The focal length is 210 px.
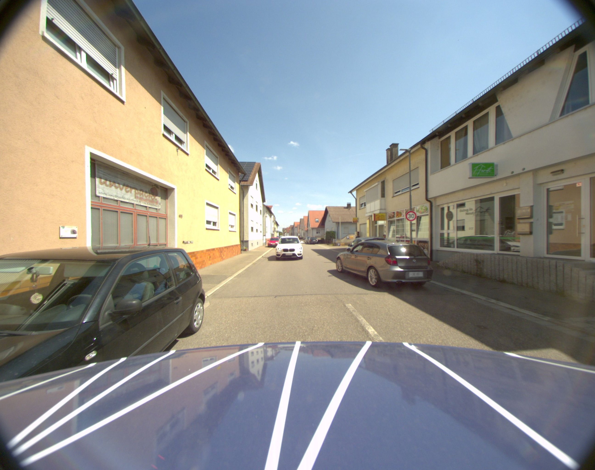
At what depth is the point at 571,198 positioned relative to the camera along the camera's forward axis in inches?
264

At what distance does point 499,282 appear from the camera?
267 inches

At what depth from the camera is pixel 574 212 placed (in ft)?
22.0

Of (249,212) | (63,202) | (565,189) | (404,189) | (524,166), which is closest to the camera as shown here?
(63,202)

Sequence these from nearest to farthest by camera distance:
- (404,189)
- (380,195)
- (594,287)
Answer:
1. (594,287)
2. (404,189)
3. (380,195)

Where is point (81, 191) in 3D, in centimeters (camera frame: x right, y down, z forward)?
(-436, -92, 418)

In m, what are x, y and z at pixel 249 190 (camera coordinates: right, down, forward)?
(-5.17, -4.94, 22.10)

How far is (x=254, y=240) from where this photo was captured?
25.0m

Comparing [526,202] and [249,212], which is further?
[249,212]

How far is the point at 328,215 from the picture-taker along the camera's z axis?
4618 cm

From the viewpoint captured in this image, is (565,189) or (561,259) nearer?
(565,189)

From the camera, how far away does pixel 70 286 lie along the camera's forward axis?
1801mm

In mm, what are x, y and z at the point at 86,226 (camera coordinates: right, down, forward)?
(-4405, -215, 4329)

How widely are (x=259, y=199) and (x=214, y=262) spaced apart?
1982cm

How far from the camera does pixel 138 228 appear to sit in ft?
20.4

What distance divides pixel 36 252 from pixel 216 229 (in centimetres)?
884

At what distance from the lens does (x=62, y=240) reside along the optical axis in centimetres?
382

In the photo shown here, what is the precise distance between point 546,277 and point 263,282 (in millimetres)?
8211

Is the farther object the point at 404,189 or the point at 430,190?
the point at 404,189

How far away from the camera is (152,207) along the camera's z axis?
6800 millimetres

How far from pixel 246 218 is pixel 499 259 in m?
19.2

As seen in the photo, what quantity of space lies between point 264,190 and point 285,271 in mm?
23744

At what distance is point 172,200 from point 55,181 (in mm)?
4176
